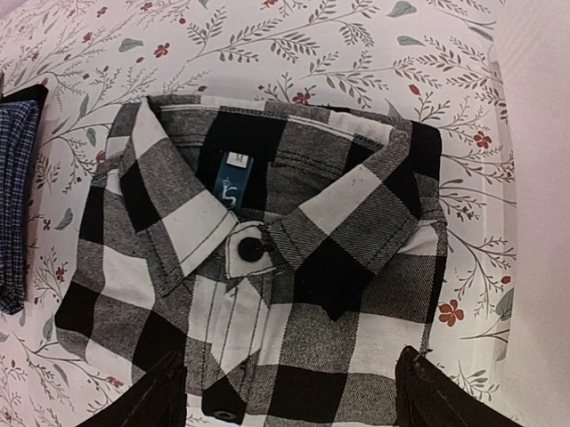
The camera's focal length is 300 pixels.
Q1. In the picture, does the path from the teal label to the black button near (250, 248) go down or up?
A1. down

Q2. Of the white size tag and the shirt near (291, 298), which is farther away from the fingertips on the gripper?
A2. the white size tag

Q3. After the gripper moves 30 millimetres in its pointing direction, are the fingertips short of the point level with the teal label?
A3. yes

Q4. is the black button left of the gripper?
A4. yes

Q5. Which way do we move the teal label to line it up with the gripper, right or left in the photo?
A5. right

